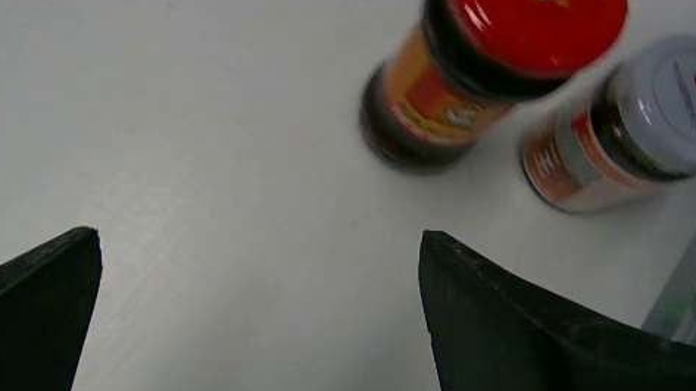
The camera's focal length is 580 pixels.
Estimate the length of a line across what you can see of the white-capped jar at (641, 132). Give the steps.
True span ≈ 5.8 cm
Edges: (620, 67), (660, 187)
Span in the image = √((660 − 620)² + (187 − 67)²) = 126 px
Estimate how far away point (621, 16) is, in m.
0.20
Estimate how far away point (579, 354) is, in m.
0.07
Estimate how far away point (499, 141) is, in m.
0.33
